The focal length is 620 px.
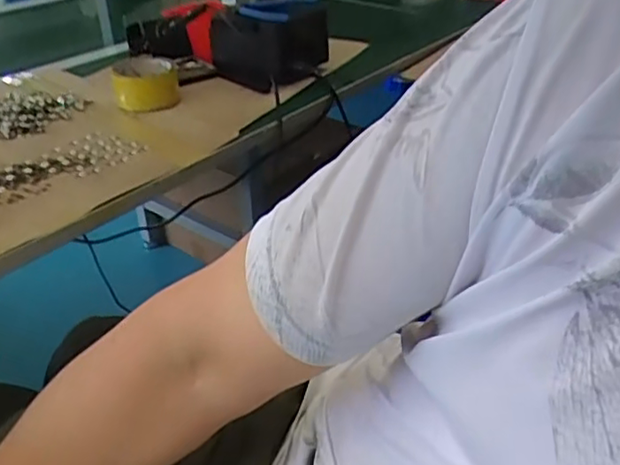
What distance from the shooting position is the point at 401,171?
10.14 inches

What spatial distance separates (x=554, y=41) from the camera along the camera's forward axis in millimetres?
218

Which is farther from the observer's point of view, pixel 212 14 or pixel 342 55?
pixel 342 55

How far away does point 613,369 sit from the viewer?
20.8cm

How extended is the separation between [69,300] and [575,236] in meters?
1.263

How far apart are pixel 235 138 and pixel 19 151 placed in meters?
0.251

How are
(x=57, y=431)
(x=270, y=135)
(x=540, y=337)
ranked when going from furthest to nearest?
1. (x=270, y=135)
2. (x=57, y=431)
3. (x=540, y=337)

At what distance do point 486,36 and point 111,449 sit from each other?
339 millimetres

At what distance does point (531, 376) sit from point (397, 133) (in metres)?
0.111

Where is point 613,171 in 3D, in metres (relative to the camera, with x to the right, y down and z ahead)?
(0.100, -0.020, 0.204)

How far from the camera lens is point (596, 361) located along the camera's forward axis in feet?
0.697

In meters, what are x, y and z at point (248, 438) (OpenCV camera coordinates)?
(-0.046, 0.152, 0.457)

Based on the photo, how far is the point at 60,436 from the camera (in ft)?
1.330

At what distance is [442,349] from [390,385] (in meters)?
0.109

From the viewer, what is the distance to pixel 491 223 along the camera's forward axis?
0.233 meters

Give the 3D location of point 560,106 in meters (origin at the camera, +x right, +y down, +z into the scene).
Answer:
(0.086, -0.043, 0.212)

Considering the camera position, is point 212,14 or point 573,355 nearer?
point 573,355

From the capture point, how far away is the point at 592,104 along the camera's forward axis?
8.04 inches

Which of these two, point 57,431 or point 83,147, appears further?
point 83,147

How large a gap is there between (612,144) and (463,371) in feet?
0.358

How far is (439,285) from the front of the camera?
273 millimetres

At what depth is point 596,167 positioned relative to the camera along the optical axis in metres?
0.206

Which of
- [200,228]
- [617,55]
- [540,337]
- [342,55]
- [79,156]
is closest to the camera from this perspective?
[617,55]
